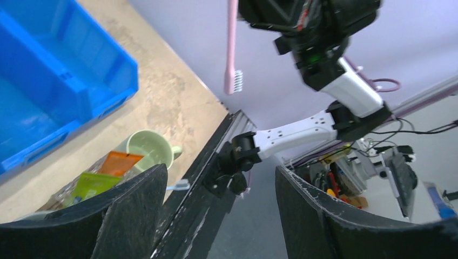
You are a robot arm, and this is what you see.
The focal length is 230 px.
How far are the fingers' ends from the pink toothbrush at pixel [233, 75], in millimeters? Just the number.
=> 96
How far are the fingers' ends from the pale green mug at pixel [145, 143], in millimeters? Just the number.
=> 364
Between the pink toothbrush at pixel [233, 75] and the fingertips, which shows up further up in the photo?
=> the pink toothbrush at pixel [233, 75]
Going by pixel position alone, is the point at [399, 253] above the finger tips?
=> no
